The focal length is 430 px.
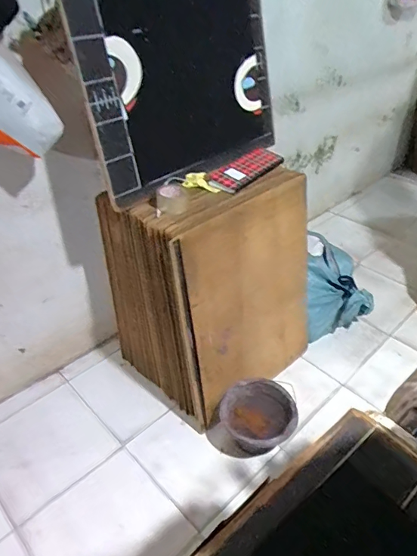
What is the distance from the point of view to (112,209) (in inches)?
50.71

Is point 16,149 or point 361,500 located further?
point 16,149

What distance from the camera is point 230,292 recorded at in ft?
4.599

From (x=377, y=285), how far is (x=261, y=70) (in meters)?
1.300

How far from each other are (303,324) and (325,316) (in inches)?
5.76

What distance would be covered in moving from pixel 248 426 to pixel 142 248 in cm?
73.7

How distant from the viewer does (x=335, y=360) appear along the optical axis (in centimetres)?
199.3

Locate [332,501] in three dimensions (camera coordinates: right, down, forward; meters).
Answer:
(0.183, 0.328, 0.630)

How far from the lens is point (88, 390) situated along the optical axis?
5.713ft

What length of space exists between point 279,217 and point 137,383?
0.897 m

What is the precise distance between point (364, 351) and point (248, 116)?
1.142m

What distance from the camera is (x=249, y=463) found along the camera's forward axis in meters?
1.503

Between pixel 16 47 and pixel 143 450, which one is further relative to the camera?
pixel 143 450

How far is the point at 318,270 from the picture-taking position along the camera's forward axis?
75.39 inches

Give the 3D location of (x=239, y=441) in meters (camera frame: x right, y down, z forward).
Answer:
(0.108, 0.575, 1.507)

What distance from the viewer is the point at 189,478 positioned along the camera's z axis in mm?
1506

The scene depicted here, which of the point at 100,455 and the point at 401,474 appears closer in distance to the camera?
the point at 401,474

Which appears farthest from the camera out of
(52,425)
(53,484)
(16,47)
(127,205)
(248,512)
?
(52,425)

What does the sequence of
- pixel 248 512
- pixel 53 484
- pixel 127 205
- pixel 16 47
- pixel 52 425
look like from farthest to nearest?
1. pixel 52 425
2. pixel 53 484
3. pixel 127 205
4. pixel 16 47
5. pixel 248 512

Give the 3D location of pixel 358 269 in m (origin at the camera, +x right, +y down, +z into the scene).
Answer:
(0.808, -0.047, 2.310)

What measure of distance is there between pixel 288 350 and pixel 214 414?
18.20 inches

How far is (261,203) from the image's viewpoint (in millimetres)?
1370

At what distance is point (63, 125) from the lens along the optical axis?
1133 millimetres
